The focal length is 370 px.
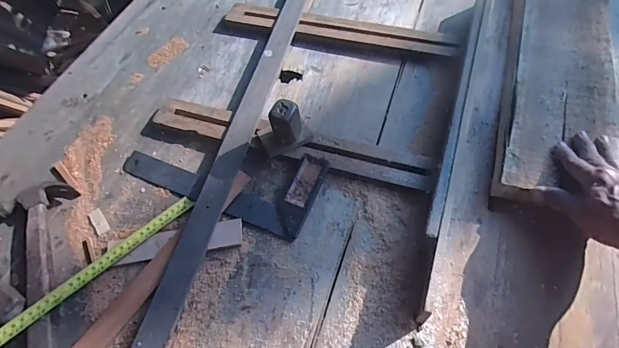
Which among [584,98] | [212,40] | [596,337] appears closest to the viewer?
[596,337]

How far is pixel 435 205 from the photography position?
17.72 inches

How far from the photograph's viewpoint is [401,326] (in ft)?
1.394

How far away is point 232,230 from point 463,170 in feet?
1.097

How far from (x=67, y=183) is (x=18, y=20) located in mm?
1761

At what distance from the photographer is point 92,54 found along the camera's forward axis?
758 mm

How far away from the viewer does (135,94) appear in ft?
2.220

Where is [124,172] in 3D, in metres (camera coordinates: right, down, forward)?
(-0.289, -0.002, 0.580)

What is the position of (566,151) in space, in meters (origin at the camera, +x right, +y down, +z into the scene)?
(0.332, -0.030, 0.479)

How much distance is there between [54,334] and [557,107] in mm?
727

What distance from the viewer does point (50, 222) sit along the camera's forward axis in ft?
1.748

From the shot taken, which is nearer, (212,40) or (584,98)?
(584,98)

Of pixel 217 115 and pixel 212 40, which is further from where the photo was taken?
pixel 212 40

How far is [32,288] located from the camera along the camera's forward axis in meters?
0.470

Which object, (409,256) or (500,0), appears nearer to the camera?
(409,256)

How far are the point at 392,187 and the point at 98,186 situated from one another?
444 millimetres

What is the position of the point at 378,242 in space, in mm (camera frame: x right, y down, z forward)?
(89, 89, 482)

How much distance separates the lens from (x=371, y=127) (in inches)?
23.30

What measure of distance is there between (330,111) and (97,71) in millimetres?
469

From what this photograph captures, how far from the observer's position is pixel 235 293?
0.465m

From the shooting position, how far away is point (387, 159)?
535 millimetres

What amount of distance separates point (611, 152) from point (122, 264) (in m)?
0.649

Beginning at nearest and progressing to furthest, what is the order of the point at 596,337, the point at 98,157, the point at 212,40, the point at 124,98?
the point at 596,337
the point at 98,157
the point at 124,98
the point at 212,40
